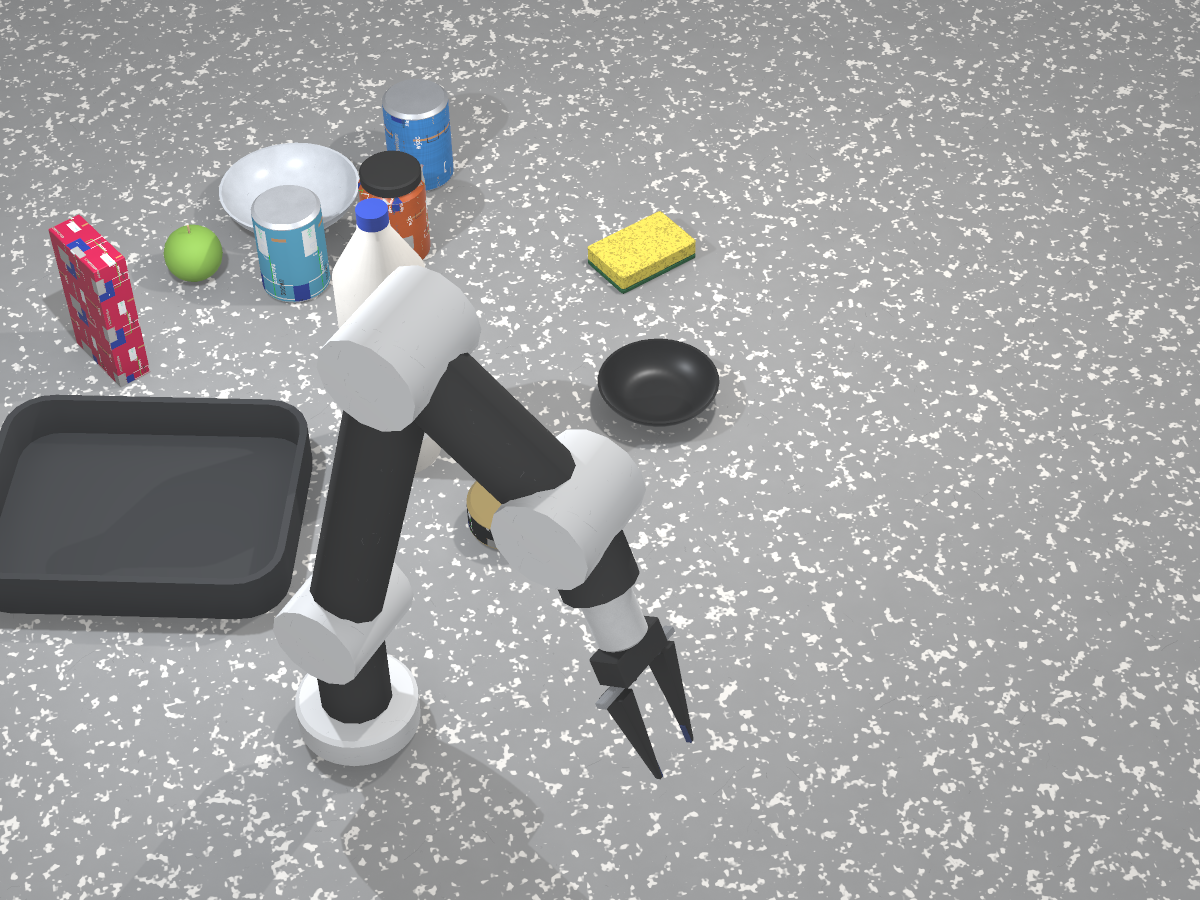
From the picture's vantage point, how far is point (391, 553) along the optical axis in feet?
5.89

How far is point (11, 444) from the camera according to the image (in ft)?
7.26

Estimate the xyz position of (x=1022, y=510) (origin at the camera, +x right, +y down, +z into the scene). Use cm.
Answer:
(41.5, 5.9, 217.3)

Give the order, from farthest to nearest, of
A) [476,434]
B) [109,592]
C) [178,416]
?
[178,416]
[109,592]
[476,434]

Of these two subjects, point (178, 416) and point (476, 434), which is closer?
point (476, 434)

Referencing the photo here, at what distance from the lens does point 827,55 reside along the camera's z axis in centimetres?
269.8

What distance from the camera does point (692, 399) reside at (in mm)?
2280

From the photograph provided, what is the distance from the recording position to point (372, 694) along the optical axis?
6.361ft

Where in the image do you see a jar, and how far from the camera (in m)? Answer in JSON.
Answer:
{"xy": [400, 195], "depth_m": 2.360}

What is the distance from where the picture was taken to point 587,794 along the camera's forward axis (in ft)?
6.38

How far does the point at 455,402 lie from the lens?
160.3 centimetres

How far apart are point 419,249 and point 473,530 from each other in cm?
41.2

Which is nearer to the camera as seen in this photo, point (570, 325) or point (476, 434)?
point (476, 434)

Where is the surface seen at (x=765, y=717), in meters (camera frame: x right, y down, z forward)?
(0.150, 0.242, 2.001)

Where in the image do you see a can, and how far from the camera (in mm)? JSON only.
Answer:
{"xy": [420, 127], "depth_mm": 2457}

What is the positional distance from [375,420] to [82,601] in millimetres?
596

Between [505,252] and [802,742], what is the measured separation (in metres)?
0.73

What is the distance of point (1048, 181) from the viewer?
2525mm

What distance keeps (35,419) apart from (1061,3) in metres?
1.37
